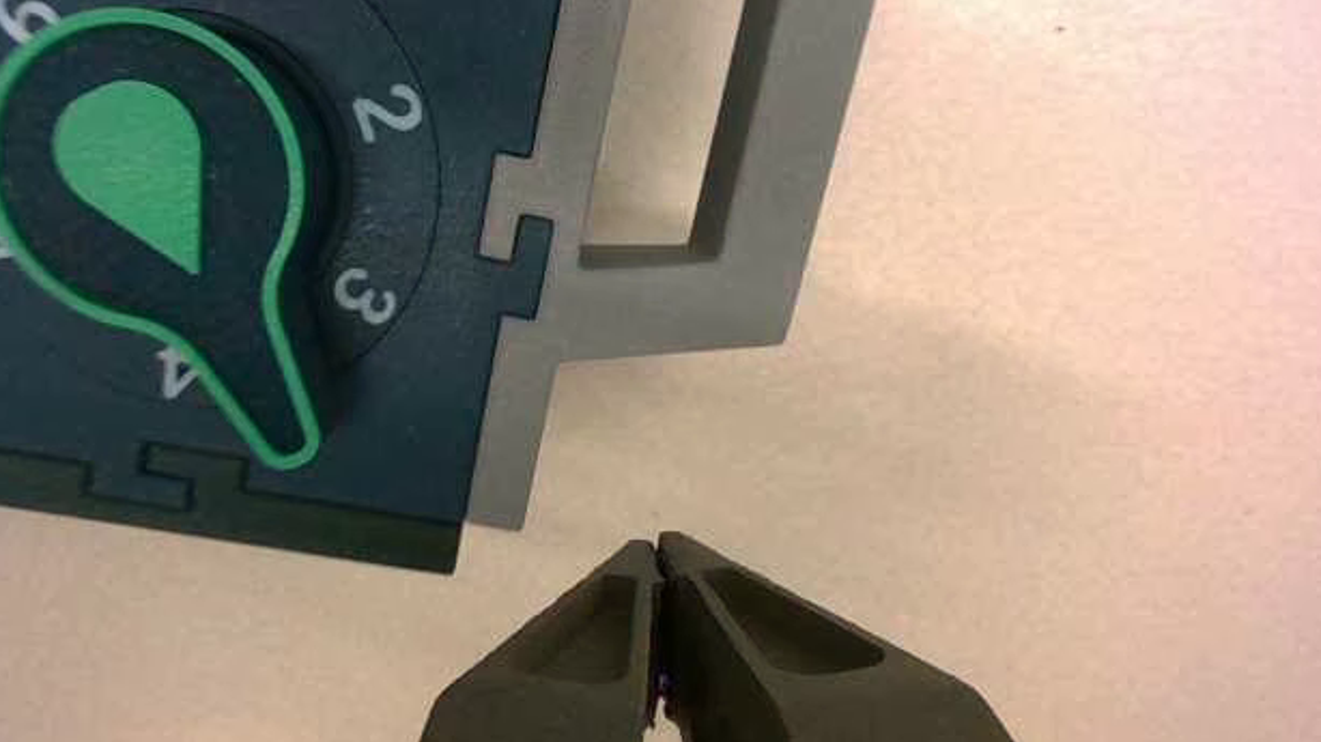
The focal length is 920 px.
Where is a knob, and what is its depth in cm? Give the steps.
Position in the image: (160, 216)
Opposite edges: (108, 323), (294, 86)
Span in the image = sqrt((294 - 108)^2 + (323 - 86)^2) = 301 px
Actual span ≈ 4.4 cm
Distance from the camera = focal length * actual span / span in the image = 920 * 4.4 / 301 = 13.4 cm
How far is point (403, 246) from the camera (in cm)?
13.9
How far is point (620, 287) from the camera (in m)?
0.149
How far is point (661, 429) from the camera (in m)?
0.242
